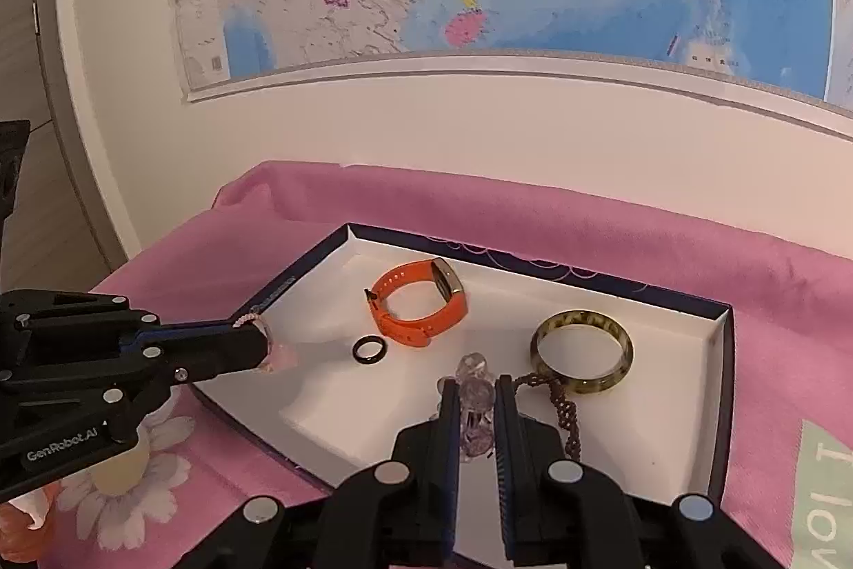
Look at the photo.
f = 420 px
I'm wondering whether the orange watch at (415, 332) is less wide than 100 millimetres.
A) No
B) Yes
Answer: B
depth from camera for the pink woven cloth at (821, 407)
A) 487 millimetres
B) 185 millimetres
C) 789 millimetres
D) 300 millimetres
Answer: B
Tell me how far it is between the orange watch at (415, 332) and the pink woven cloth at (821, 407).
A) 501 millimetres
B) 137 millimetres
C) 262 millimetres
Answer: C
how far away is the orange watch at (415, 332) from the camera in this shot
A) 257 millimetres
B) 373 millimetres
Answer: A
